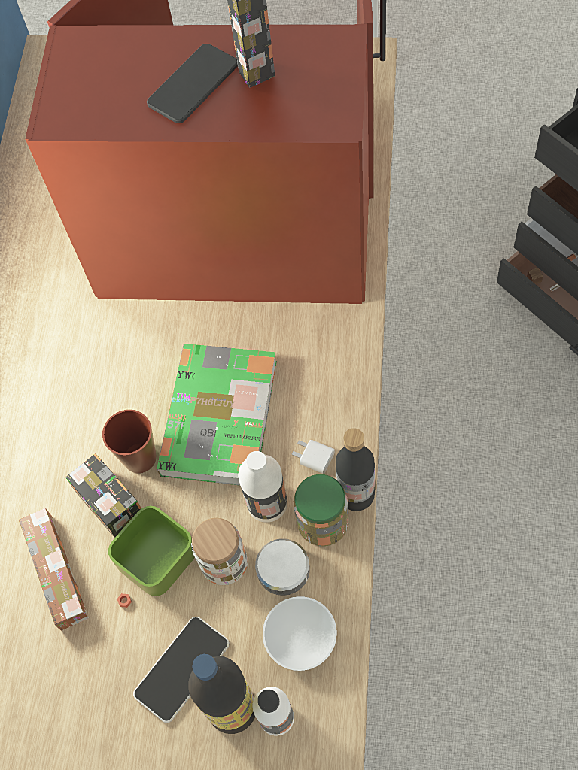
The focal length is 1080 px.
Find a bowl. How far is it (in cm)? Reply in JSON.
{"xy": [299, 633], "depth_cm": 168.0}
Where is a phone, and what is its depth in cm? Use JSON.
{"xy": [177, 668], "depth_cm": 166.5}
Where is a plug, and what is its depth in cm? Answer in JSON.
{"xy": [315, 456], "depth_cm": 179.5}
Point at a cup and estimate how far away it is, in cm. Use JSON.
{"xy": [130, 438], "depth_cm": 182.6}
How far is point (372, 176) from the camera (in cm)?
197.9
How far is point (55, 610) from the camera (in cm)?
168.8
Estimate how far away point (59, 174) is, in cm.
165.5
